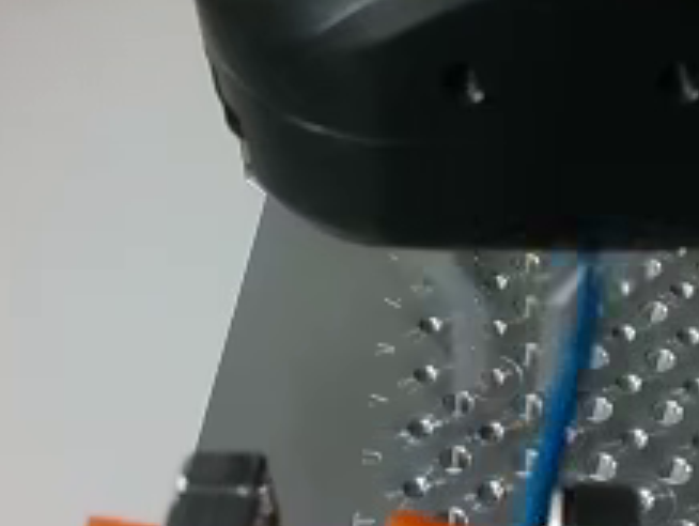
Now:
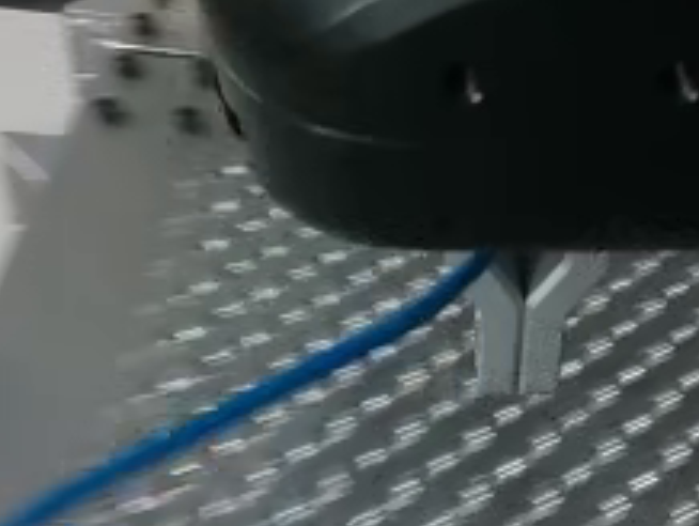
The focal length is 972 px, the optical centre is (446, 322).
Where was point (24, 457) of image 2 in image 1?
[319, 337]
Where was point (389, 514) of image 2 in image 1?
[649, 377]
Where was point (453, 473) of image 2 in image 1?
out of view
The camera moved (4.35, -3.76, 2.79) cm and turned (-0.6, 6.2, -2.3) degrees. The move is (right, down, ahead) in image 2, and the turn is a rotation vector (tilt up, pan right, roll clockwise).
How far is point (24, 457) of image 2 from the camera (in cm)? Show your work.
Same point in image 1: (319, 337)
Lens distortion: small
Without the rotation = (319, 337) rotated by (0.6, -6.2, 2.3) degrees = (210, 320)
Disparity in x = 210 - 24 = 186 px
Pixels from centre = 210 - 446 = -236 px
Depth = (focal length · move right - pixels from centre · move ahead) / disparity = (972 · 4.35 - (-236) · 2.79) / 186 = (4228.2 - (-658.44)) / 186 = 4886.64 / 186 = 26.3 cm
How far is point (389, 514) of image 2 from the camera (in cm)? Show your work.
Same point in image 1: (649, 377)
Lens distortion: small
Without the rotation = (649, 377) rotated by (0.6, -6.2, 2.3) degrees = (539, 372)
Disparity in x = 539 - 389 = 150 px
Pixels from centre = 539 - 446 = 93 px
Depth = (focal length · move right - pixels from centre · move ahead) / disparity = (972 · 4.35 - 93 · 2.79) / 150 = (4228.2 - 259.47) / 150 = 3968.73 / 150 = 26.5 cm
